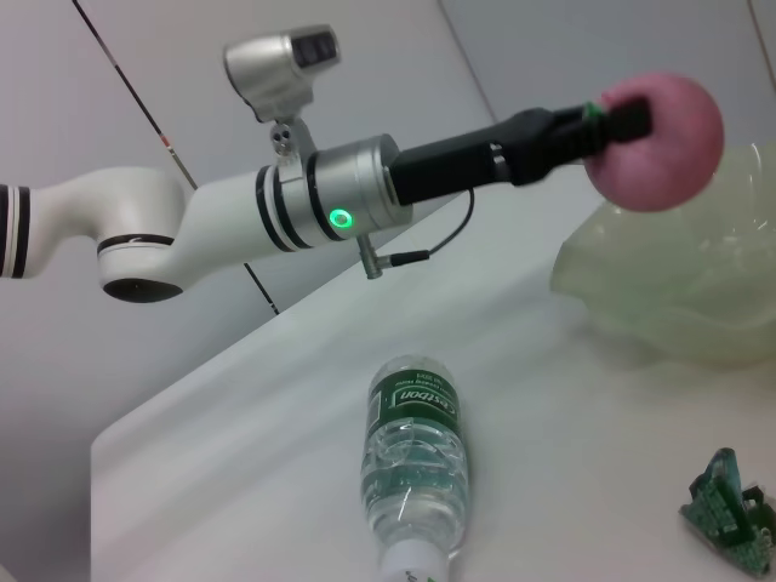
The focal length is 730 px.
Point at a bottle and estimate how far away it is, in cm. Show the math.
Pixel: (414, 467)
Opposite edges: (361, 468), (467, 468)
Span in the image = 467 - 361 = 106 px
Physical span ≈ 5.7 cm
Distance = focal length × physical span / span in the image = 730 × 5.7 / 106 = 39.3 cm
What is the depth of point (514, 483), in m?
0.415
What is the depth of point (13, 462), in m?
0.806
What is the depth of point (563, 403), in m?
0.457
